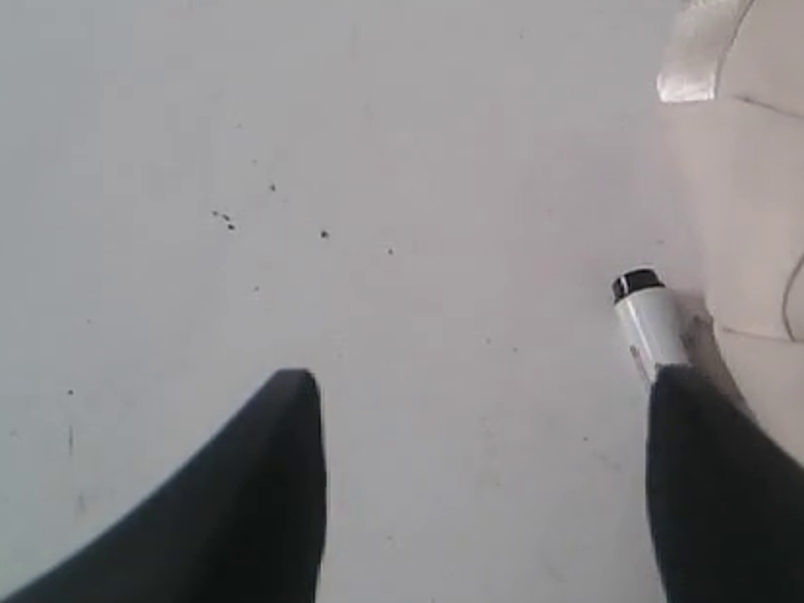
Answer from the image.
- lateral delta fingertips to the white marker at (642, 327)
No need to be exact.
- right 0.04 m
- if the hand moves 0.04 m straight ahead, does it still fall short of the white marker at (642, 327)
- yes
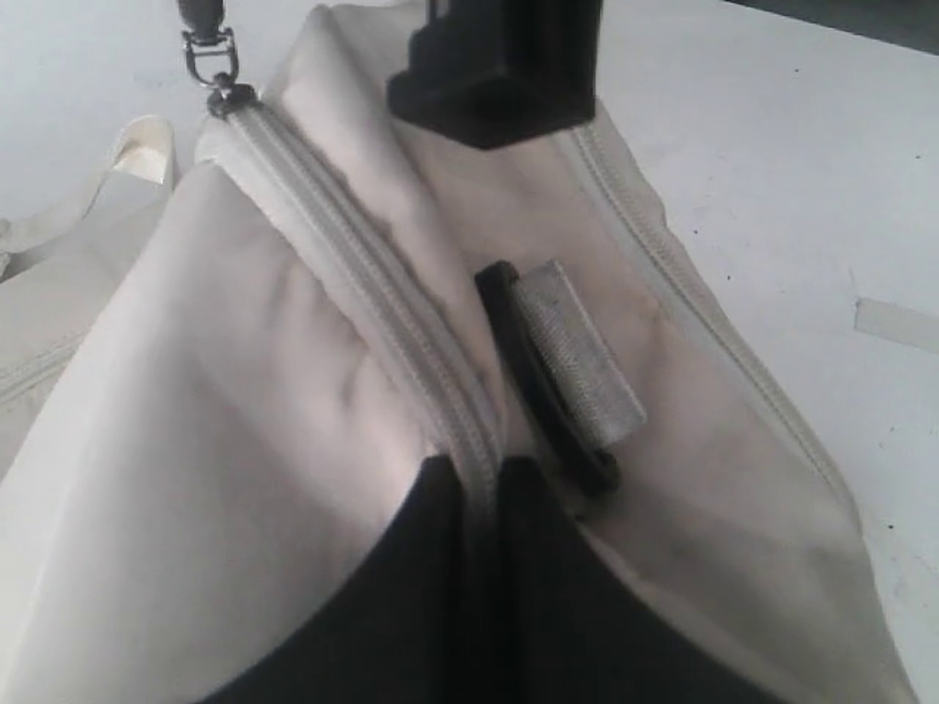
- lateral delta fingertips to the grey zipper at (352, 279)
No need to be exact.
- left 0.02 m
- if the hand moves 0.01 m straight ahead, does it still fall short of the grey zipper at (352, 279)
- yes
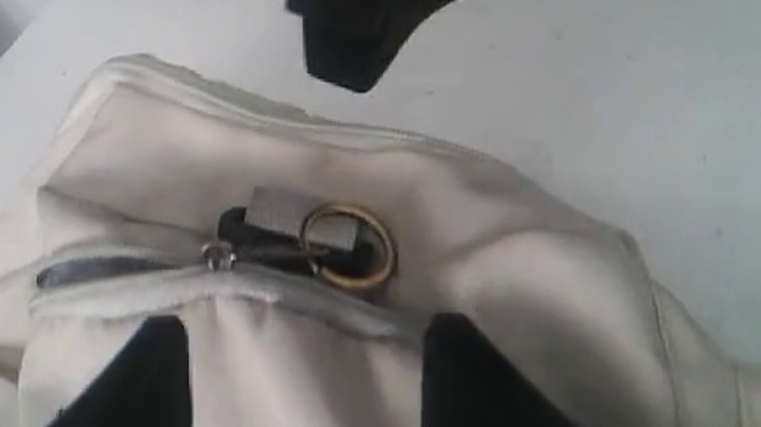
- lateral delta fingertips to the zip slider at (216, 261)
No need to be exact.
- left 0.02 m
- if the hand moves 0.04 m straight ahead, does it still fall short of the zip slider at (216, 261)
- yes
